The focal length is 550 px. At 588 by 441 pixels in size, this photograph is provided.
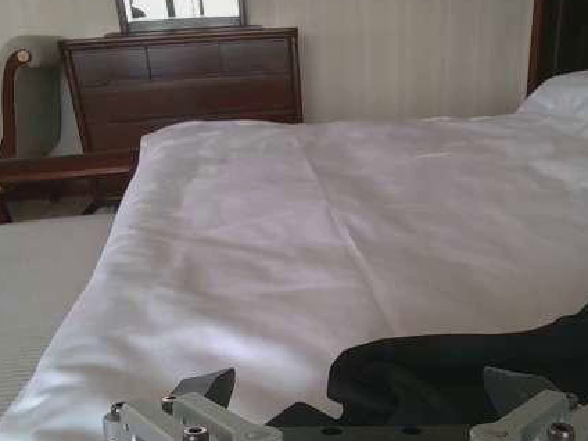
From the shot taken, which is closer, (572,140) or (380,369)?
(380,369)

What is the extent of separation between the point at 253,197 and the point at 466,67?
3.057m

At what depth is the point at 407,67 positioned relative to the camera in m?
3.449

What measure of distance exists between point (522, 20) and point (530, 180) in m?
3.064

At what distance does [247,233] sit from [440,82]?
3.101 meters

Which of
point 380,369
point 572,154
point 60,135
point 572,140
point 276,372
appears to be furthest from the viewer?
point 60,135

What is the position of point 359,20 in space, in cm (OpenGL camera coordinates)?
(40.0, 119.9, -333.3)

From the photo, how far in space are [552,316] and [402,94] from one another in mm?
3203

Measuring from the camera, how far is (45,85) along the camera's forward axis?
9.417 feet

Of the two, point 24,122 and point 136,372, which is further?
point 24,122

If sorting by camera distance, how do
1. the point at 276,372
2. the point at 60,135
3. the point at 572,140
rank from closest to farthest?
the point at 276,372 → the point at 572,140 → the point at 60,135

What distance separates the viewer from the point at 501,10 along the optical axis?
3.408 metres

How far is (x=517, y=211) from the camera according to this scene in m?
0.699

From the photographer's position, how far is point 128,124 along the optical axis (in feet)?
9.450

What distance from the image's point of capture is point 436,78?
3487 mm

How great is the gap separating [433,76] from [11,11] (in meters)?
2.440

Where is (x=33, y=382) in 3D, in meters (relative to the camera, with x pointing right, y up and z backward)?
(-0.208, -0.130, -0.444)

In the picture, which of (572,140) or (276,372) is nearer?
(276,372)

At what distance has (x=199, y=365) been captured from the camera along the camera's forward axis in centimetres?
42.3

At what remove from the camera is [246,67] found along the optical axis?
2.875 metres

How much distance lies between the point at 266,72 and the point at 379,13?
3.023ft

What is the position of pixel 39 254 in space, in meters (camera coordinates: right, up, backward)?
(-0.533, -0.073, -1.180)

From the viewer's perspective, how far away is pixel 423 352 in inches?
14.14
